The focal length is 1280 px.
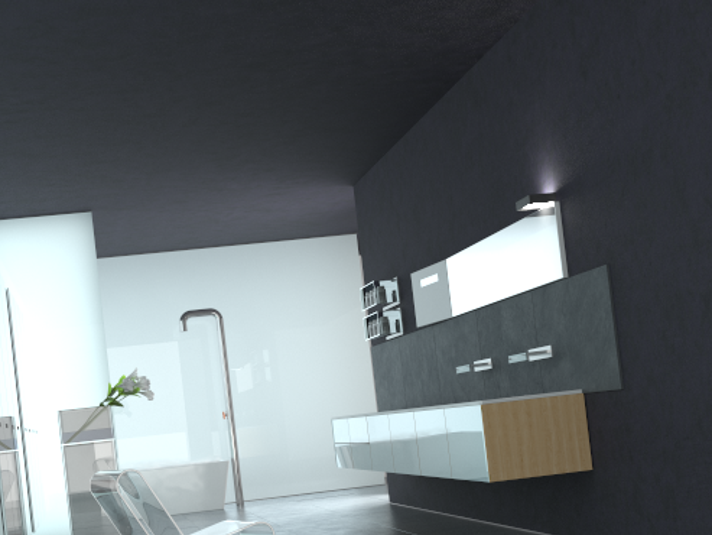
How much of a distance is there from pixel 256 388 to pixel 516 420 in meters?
10.3

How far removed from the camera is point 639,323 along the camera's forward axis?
26.3 ft

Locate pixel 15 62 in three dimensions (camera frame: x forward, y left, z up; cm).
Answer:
(895, 238, 142)

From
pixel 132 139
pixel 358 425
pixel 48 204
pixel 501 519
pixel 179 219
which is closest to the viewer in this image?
pixel 501 519

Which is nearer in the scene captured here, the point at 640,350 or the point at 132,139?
the point at 640,350

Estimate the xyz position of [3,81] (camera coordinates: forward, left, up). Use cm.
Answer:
(935, 257, 135)

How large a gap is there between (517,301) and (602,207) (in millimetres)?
1801

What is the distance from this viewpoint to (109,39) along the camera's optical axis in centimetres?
874

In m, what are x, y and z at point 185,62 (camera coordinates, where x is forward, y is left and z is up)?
(9.52, 1.26, 1.49)

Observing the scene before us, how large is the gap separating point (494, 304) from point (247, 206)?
592cm

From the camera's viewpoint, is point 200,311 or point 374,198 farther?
point 200,311

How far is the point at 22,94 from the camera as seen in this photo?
32.0ft

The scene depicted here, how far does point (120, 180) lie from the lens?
13340mm

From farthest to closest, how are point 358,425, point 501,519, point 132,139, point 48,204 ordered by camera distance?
point 48,204
point 358,425
point 132,139
point 501,519

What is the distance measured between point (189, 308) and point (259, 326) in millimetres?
1056

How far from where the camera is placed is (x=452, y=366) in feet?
39.2

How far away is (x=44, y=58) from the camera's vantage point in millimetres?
8947

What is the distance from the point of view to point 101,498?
9692 millimetres

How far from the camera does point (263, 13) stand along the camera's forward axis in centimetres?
866

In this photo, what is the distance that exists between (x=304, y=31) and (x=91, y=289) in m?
6.43

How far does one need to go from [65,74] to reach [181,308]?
9541 mm

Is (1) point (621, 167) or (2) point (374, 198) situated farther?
(2) point (374, 198)

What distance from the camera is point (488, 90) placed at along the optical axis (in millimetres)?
10397
